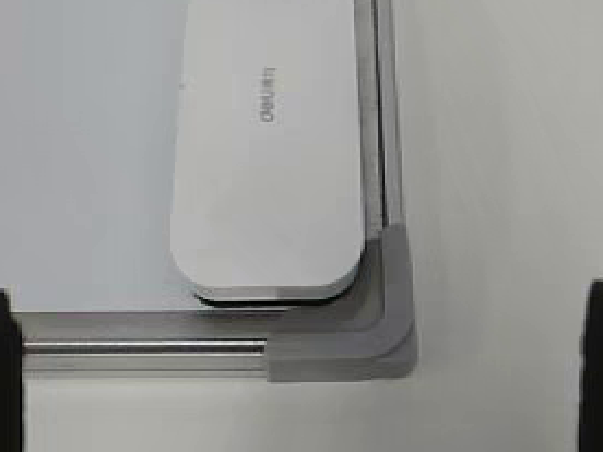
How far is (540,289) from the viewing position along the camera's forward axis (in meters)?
0.354

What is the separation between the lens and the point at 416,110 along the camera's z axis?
1.284 feet

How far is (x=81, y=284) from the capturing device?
0.356 meters

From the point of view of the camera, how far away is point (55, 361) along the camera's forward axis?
13.47 inches

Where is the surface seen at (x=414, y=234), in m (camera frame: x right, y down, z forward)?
(0.038, 0.003, 0.365)

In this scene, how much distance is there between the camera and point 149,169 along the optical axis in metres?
0.378

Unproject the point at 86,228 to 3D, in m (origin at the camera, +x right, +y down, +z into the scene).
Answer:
(-0.073, 0.001, 0.367)

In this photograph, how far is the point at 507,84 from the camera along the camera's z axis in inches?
15.61

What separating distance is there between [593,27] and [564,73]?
2.6cm

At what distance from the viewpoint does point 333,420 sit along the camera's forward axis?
0.334 meters

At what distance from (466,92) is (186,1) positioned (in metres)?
0.116

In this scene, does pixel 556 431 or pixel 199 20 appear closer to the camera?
pixel 556 431

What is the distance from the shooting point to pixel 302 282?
0.320 m

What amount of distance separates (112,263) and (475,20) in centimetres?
16.8

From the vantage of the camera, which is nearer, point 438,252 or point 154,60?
point 438,252

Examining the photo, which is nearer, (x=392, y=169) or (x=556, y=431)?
(x=556, y=431)

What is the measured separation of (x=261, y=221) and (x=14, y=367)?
0.695 ft

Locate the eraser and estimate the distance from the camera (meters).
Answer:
(263, 138), 0.345 meters
